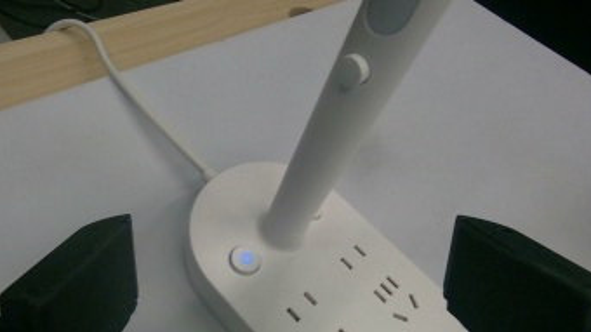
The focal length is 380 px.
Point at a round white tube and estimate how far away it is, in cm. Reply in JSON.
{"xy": [395, 23], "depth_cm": 10.0}
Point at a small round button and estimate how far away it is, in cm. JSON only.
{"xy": [244, 256], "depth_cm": 19.2}
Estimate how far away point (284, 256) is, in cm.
20.0
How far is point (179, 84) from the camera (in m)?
0.30
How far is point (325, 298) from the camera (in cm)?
19.2
